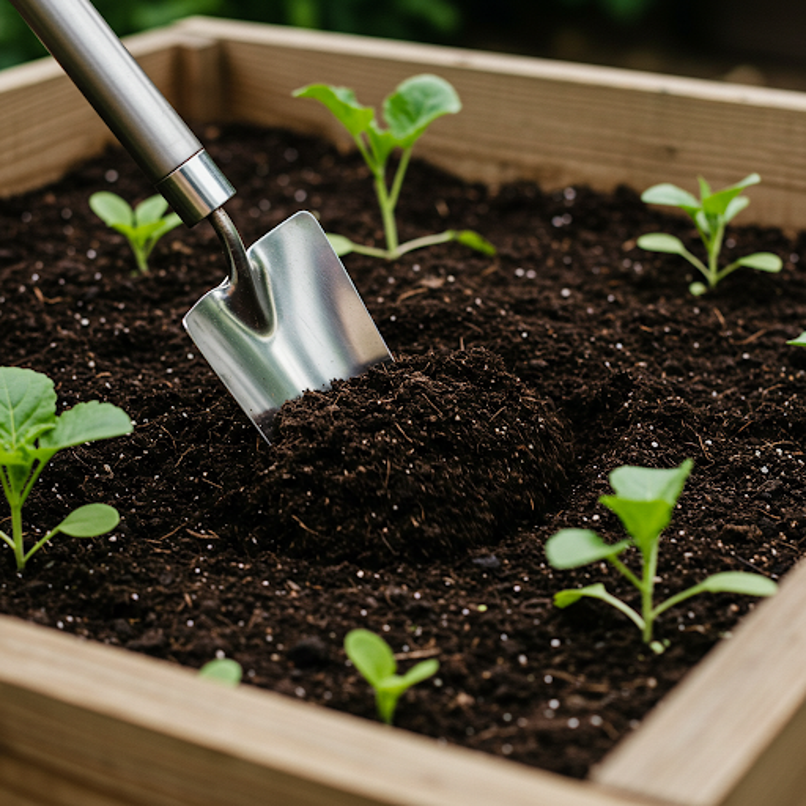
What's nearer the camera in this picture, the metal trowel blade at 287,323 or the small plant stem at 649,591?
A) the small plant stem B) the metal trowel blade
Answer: A
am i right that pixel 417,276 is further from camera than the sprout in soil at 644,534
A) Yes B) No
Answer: A
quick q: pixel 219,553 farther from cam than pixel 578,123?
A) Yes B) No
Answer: B
